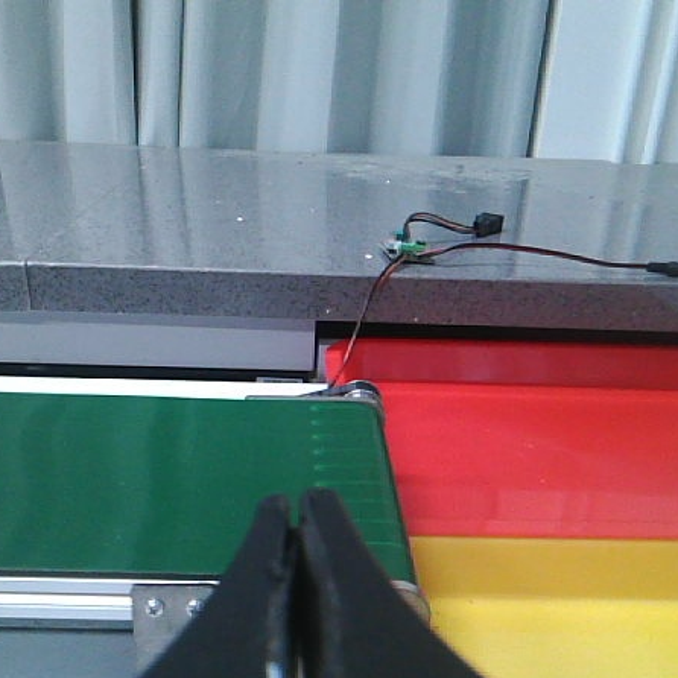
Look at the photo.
* **Euclidean distance to the yellow tray at (617, 634) from fingertips:** 303mm
* **the red tray at (519, 440) forward distance from tips along the gripper's pointing direction:** 371mm
* **the red tray at (519, 440) L/R of the gripper:** right
